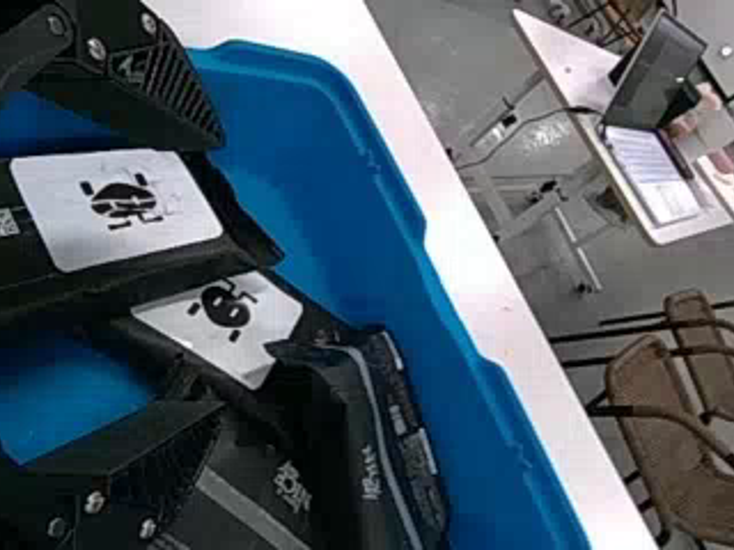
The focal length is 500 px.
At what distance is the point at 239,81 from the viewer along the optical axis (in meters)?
0.266

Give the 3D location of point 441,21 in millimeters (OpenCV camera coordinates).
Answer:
(394, -1341, 2593)

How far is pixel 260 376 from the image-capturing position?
22.5 centimetres

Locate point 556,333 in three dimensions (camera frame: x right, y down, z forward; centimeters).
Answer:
(73.3, 22.7, 188.3)

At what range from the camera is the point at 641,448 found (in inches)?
41.67

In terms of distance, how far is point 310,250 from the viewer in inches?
12.63

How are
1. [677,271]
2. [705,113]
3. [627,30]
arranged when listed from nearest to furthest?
[705,113]
[677,271]
[627,30]

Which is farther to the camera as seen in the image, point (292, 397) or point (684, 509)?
point (684, 509)

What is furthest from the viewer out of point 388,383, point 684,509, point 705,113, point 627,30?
point 627,30

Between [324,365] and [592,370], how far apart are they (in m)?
1.996

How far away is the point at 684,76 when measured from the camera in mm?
1133

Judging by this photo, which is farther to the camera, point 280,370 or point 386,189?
point 386,189

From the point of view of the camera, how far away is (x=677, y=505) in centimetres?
110.7

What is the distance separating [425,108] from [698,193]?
1.181 m

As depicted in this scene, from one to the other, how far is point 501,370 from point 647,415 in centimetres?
90.2

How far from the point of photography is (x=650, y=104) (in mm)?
1097

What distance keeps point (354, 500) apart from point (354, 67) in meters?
0.379

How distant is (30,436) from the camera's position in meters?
0.196

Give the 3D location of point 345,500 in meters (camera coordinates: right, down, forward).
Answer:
(-0.009, 0.095, 0.210)

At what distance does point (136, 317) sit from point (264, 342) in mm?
56

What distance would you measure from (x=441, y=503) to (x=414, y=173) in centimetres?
27.5

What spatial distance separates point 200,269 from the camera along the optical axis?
0.694 ft

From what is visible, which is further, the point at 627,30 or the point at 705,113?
the point at 627,30
